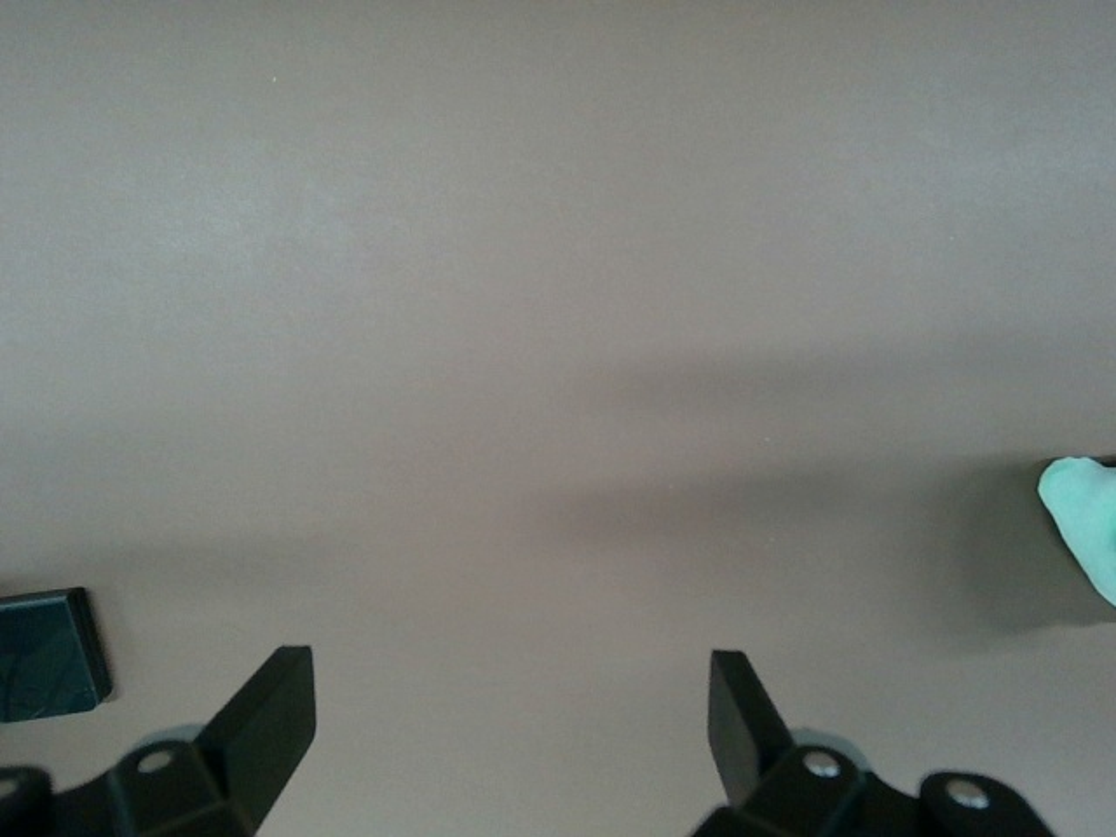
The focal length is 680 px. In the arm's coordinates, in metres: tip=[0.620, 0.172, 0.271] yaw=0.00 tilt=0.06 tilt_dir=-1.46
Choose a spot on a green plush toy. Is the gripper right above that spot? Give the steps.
Green plush toy: pixel (1075, 487)
Where the gripper would land: (538, 440)
Error right in the picture ≈ 0.338 m
Error up in the picture ≈ -0.030 m
Picture right, in the arm's axes = (cos(yaw), sin(yaw)) = (cos(0.00), sin(0.00)) = (1.000, 0.000)
Picture up, in the arm's axes = (-sin(yaw), cos(yaw)) = (0.000, 1.000)
Move = error right × picture right + error up × picture up = 0.338 × (1.000, 0.000) + (-0.030) × (0.000, 1.000) = (0.338, -0.030) m
New position = tip + move = (0.620, 0.172) + (0.338, -0.030) = (0.958, 0.142) m
Length of the move = √(0.338² + (-0.030)²) = 0.339 m
Lined up (within 0.02 m)? 0.339 ≥ 0.02, so no
